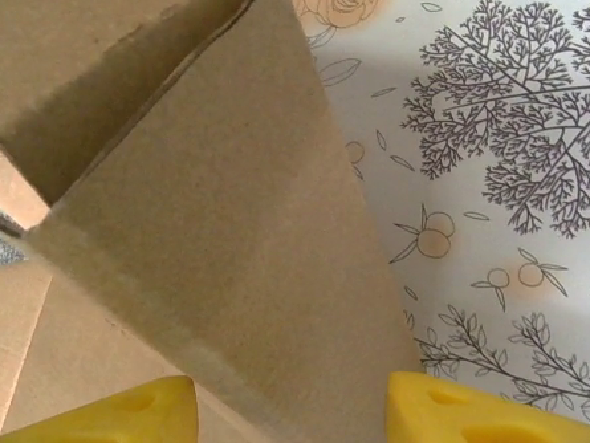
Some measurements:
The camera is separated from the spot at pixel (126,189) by 0.058m.
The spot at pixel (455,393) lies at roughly 0.082m from the camera.
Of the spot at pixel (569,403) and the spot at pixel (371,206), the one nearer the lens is the spot at pixel (569,403).
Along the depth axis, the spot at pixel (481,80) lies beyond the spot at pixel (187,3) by 0.099m.
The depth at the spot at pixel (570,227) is 0.145m.
